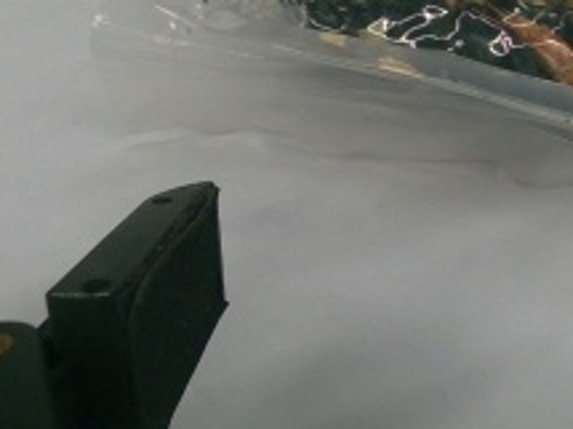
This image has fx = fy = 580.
1. What is the depth value of the spot at [430, 150], in millimeters? A rough figure will do.
about 158 millimeters
2. The spot at [158, 382] further away than the spot at [147, 113]? True or false?
false
3. The spot at [363, 350] — depth, in millimeters? A rough figure will do.
about 135 millimeters
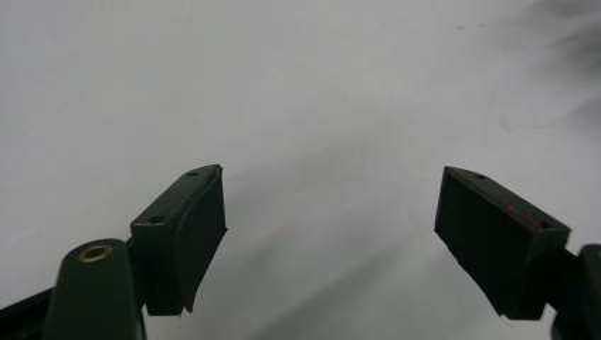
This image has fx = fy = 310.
4. What is the depth value of the spot at [245, 230], in millimeters? A rough figure will do.
about 128 millimeters
5. The spot at [535, 272] further away than the spot at [268, 94]? True or false?
false
6. The spot at [182, 24] — depth, in millimeters? A rough figure will do.
about 178 millimeters
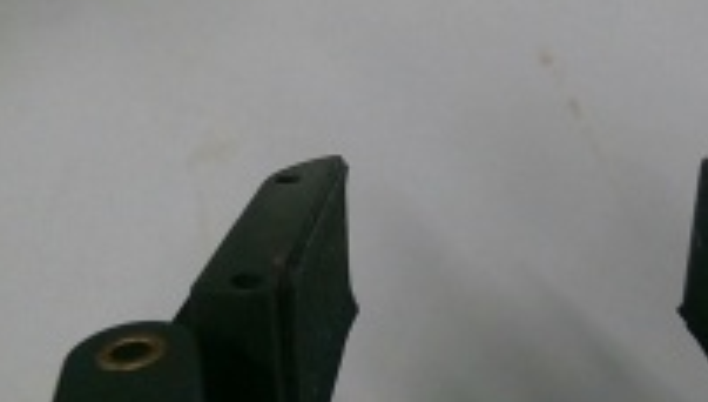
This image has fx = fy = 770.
7. What is the depth value of the spot at [671, 185], in millimeters? A rough figure will do.
about 135 millimeters
8. The spot at [294, 22] further away than the spot at [322, 269]? True or false?
true
9. The spot at [276, 361] — depth, in millimeters? A rough figure will do.
about 75 millimeters
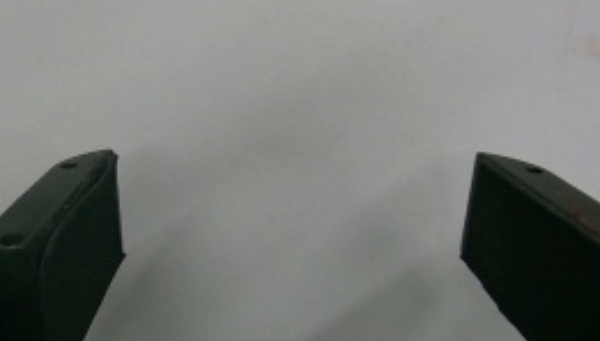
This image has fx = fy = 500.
10. What is the depth value of the spot at [368, 277], in millimeters? A rough figure will do.
about 119 millimeters
11. The spot at [60, 171] further away than the spot at [272, 26]? True or false?
false
12. The spot at [341, 134] — depth, in millimeters? A rough figure will do.
about 131 millimeters
